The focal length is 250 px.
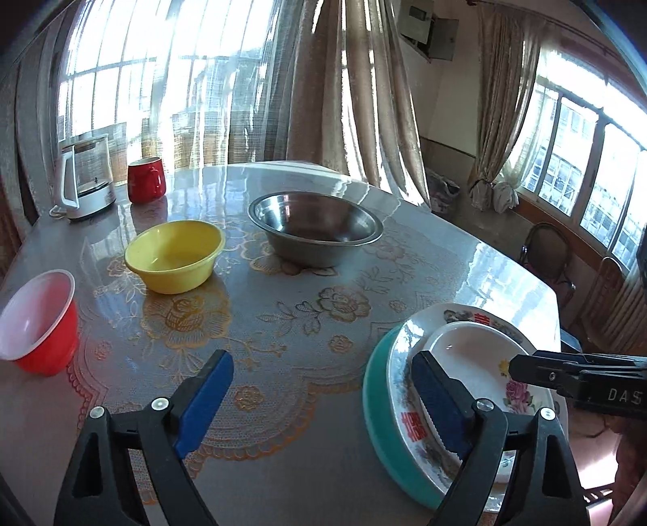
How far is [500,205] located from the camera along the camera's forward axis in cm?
160.7

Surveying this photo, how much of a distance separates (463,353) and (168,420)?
0.23m

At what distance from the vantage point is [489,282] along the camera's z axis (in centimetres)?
37.1

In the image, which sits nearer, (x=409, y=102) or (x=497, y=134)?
(x=409, y=102)

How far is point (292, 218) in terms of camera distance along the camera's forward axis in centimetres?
34.4

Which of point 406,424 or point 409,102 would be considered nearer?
point 406,424

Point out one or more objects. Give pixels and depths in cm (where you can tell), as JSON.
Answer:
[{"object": "teal plate", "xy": [374, 404], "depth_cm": 14.7}, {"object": "yellow bowl", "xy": [174, 255], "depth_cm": 26.9}, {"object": "red mug", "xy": [146, 180], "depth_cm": 36.7}, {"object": "glass kettle", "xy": [87, 178]}, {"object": "steel bowl", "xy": [315, 226], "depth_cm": 35.5}]

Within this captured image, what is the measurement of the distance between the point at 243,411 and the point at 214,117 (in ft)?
3.49

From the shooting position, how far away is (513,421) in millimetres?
56

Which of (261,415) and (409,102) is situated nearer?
(261,415)

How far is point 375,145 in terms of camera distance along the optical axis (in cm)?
98.8

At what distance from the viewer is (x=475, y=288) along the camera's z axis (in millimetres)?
343

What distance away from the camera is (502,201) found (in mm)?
1576

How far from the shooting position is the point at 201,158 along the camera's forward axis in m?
0.82

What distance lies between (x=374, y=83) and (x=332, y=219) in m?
0.93

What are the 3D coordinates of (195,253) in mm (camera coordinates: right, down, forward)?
(-155, -36, 275)

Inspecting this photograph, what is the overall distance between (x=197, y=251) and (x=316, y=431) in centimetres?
24.0

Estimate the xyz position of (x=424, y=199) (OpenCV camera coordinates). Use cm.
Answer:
(69.8, -56.5, 152.3)
